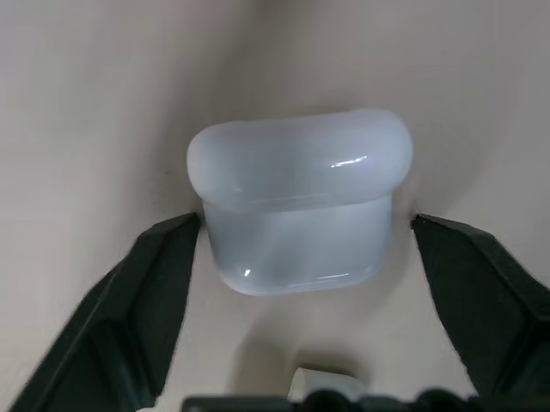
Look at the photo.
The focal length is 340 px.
Let's figure out how wide the white case is. I need it in centimeters.
Answer: approximately 5 cm
Depth reading at the white case? I need it in centimeters.
Answer: approximately 7 cm
